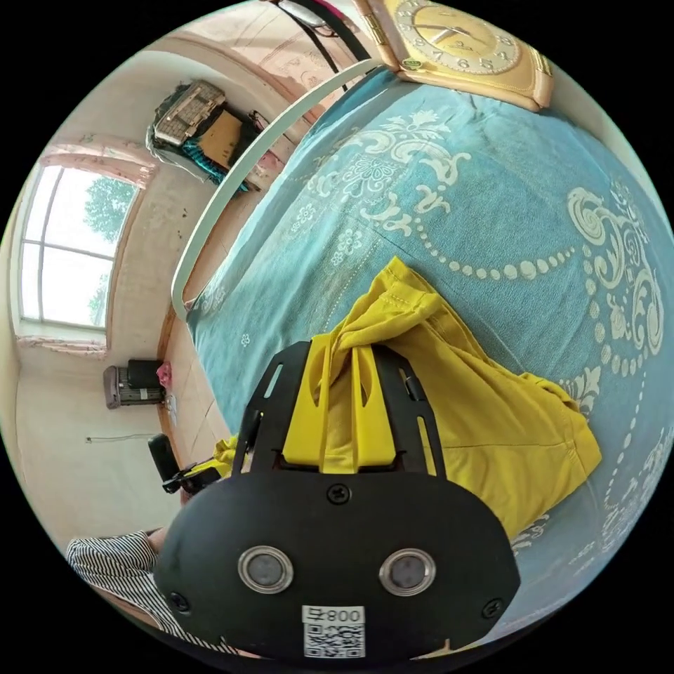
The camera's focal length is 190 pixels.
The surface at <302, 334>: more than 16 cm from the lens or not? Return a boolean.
true

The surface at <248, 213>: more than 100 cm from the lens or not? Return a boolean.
true

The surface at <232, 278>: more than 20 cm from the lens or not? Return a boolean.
true

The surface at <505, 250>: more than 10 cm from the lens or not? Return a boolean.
true

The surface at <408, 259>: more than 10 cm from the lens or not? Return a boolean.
true

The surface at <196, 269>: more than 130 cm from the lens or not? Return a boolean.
true

